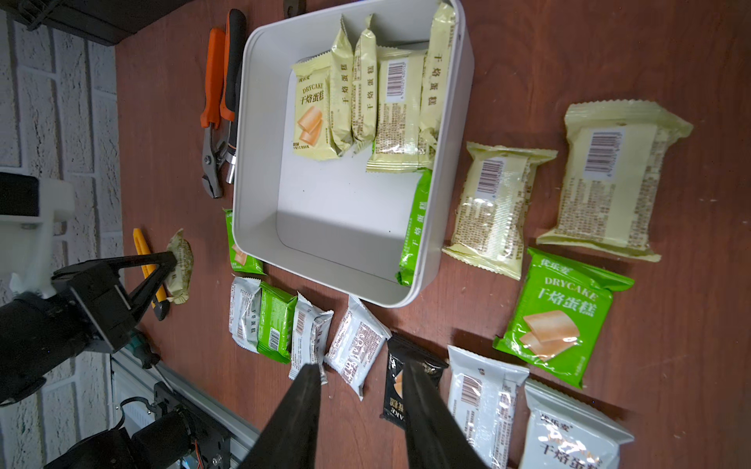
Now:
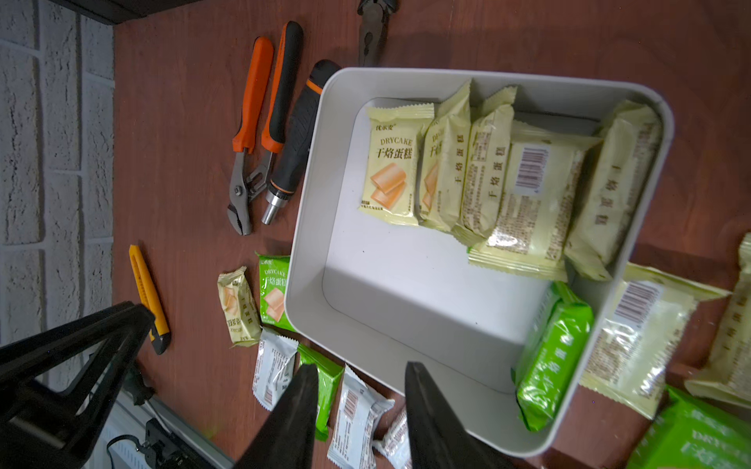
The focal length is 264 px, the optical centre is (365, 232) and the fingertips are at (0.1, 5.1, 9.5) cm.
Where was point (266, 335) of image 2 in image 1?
[237, 280]
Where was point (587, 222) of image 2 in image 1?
[424, 106]
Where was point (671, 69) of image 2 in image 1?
out of view
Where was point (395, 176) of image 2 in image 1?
[315, 116]
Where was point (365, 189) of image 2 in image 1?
[295, 133]
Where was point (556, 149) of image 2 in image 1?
[411, 60]
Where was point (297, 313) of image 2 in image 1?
[248, 247]
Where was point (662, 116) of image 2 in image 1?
[453, 6]
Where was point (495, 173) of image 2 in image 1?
[369, 88]
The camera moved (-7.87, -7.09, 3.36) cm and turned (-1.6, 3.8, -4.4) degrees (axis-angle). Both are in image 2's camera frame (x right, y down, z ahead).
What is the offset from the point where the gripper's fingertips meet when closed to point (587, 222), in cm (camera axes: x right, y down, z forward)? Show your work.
Same point in image 1: (424, 106)
Lens distortion: small
Corrected for the turn = (424, 106) rotated by (1.6, -3.8, 4.4) degrees = (416, 103)
Shift in x = 416 - 587 = -171 px
Pixels from centre = 416 - 365 = 51 px
Depth = (focal length * move right - pixels from centre * move ahead) / shift = (264 * (-7.87) - 51 * 3.36) / (-171) = (-2077.68 - 171.36) / (-171) = -2249.04 / (-171) = 13.2 cm
Right of the camera = (x - centre x) * depth / focal length = (587 - 365) * 13.2 / 264 = 11.1 cm
Down from the camera = (y - centre y) * depth / focal length = (222 - 232) * 13.2 / 264 = -0.5 cm
Offset = (right, down, depth) - fingertips = (11.1, -0.5, 13.2) - (0.1, 5.1, 9.5) = (11.0, -5.6, 3.7) cm
If I closed now, would that point be between the fingertips? no
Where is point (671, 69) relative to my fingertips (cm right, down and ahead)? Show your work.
Same point in image 1: out of view, so can't triangulate
Depth by eye ~ 15.1 cm
Right of the camera ~ 17.6 cm
Down from the camera ~ -8.7 cm
Offset = (right, down, depth) - fingertips = (17.6, -8.7, 15.1) - (0.1, 5.1, 9.5) = (17.5, -13.8, 5.6) cm
If I closed now, would that point be between the fingertips? no
